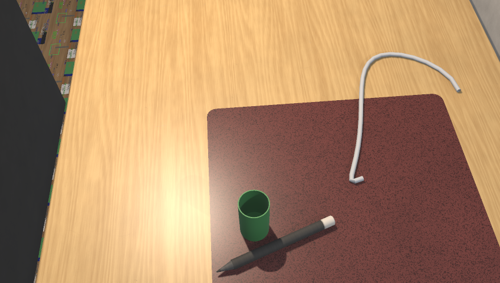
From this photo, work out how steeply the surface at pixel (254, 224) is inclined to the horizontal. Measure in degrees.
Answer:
90
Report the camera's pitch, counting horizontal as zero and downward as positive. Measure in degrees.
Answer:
54
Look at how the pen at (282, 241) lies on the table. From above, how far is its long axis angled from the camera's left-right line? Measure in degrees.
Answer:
25
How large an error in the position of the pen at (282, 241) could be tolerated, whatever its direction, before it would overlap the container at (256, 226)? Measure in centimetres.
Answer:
0.9
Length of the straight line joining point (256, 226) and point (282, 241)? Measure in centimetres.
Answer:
3.6
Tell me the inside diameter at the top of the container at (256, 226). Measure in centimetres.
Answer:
3.0
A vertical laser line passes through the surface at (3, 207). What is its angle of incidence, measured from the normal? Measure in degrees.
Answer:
90
